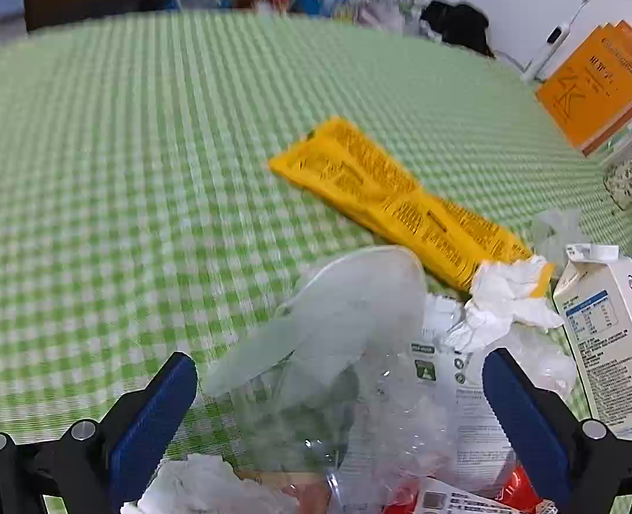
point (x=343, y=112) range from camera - 32.1 cm
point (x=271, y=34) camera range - 36.3 cm
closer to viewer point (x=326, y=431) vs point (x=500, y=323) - Point (x=326, y=431)
